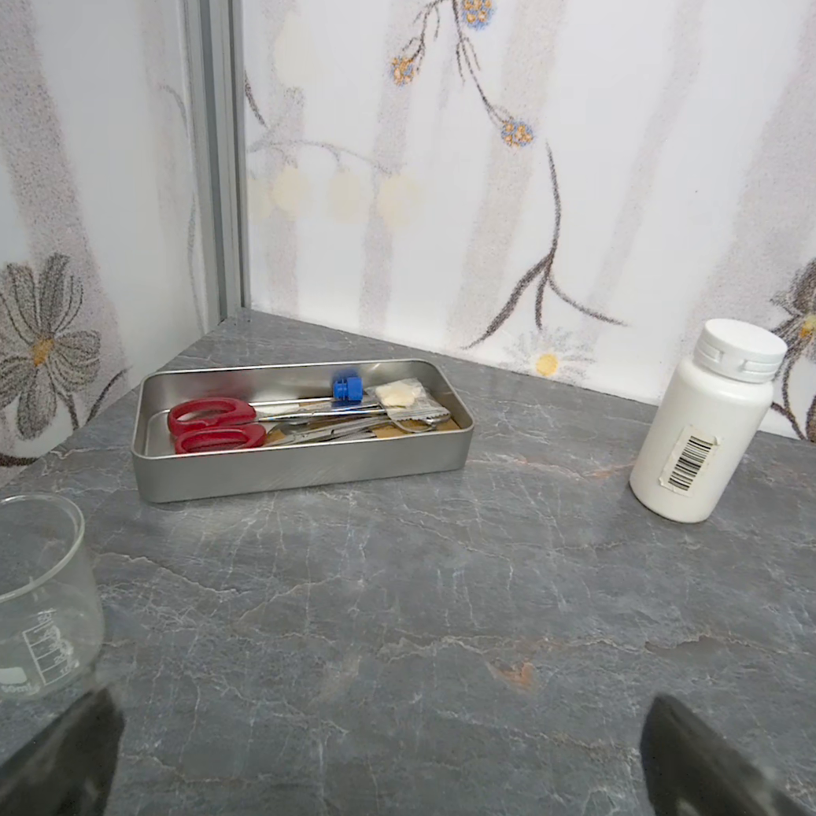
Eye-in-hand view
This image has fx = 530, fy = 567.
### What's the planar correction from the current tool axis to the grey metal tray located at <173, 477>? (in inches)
Left 4.2 in, then down 2.7 in

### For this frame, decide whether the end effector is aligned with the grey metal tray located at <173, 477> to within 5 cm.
Nope

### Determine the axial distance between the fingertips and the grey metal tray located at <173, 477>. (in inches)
7.1 in

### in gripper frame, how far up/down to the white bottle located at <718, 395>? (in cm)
Down 3.0 cm

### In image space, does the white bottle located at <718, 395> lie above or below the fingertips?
Above

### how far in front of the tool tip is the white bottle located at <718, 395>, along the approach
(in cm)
19.4 cm

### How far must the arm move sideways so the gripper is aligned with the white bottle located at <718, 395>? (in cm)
Right 18.5 cm

